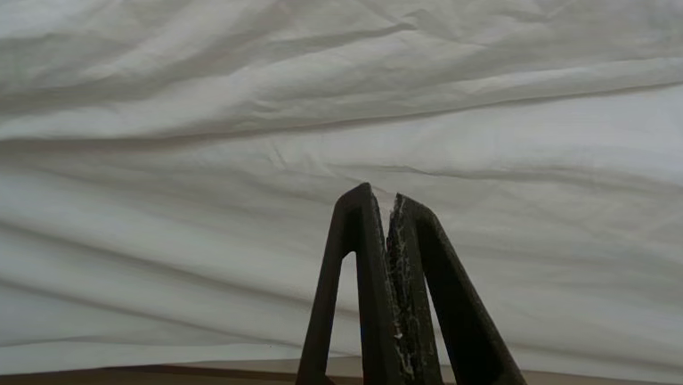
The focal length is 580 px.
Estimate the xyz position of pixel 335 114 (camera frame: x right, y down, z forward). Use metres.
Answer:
(-0.004, -0.043, 0.326)

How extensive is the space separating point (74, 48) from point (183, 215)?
124 millimetres

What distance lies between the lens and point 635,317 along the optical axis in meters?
0.404

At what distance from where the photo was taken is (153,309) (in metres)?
0.442

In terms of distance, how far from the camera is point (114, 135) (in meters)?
0.318

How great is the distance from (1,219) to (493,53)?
0.335 metres

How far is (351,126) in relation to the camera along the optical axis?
0.341 meters

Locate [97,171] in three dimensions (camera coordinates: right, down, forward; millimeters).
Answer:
(-152, -12, 360)

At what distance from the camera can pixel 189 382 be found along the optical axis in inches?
32.30

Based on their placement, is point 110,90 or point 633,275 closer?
point 110,90

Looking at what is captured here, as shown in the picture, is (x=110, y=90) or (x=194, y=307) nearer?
(x=110, y=90)

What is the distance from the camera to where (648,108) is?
341 mm

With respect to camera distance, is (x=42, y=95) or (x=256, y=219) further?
(x=256, y=219)

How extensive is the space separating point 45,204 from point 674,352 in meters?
0.461

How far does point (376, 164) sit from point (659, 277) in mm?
211

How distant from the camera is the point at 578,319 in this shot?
40.7cm

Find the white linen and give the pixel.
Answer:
(345, 272)

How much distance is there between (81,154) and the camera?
1.145ft
